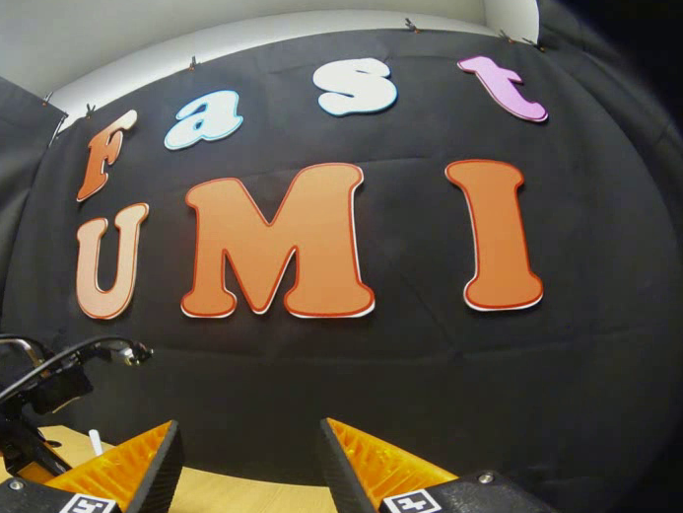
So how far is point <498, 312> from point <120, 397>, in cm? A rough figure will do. Point <120, 397> lies at a distance from point <498, 312> of about 76 centimetres.
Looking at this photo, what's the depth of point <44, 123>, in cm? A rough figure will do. Point <44, 123> lies at roughly 74 centimetres from the camera.
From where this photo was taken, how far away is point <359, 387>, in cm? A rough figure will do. The distance between the lens and point <359, 387> is 45 centimetres.
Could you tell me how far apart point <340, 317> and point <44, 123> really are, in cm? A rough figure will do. Point <44, 123> lies at a distance from point <340, 317> of about 137 centimetres.
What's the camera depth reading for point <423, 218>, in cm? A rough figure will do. Measured from the camera, point <423, 218> is 49 centimetres away.
